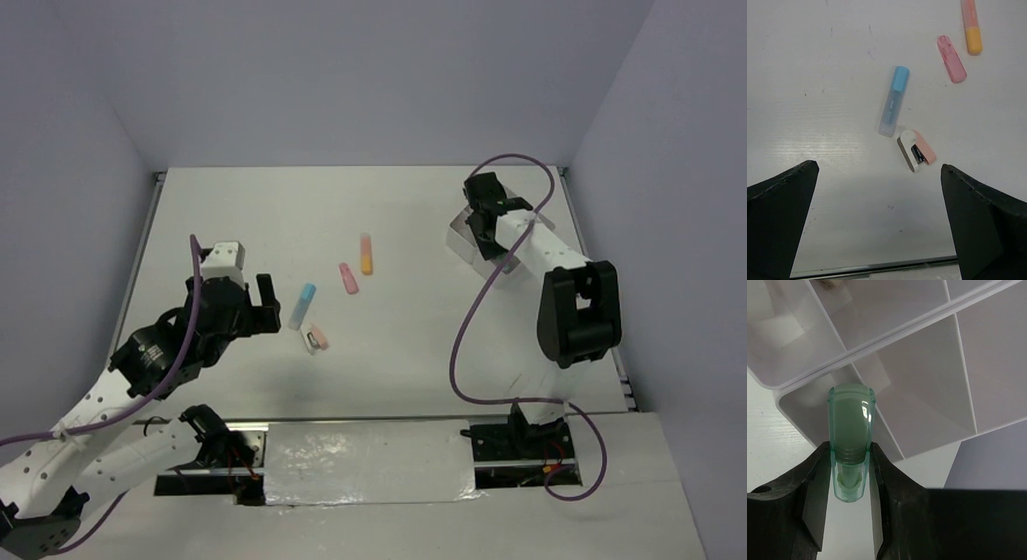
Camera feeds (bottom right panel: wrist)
Prompt: Measure how far the white tray at pixel (872, 341) is from the gripper's fingertips.
Response: About 2.7 inches from the white tray at pixel (872, 341).

